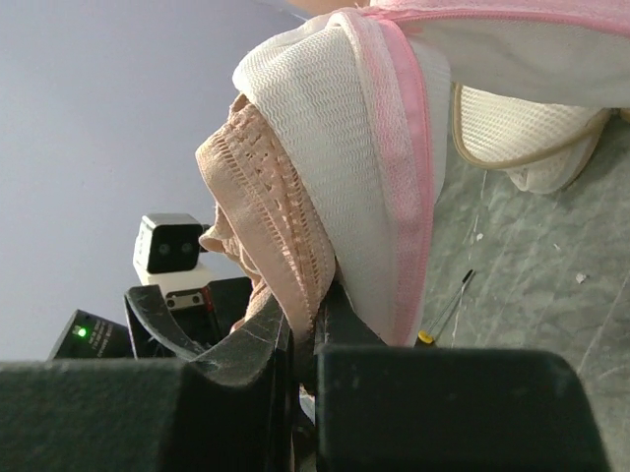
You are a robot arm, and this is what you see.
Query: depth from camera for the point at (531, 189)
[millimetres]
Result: 282
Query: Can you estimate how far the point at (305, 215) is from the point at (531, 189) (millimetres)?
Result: 229
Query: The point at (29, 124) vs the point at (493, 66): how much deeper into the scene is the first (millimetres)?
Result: 604
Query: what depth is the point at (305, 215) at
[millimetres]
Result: 110
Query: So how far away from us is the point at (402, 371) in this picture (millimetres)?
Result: 32
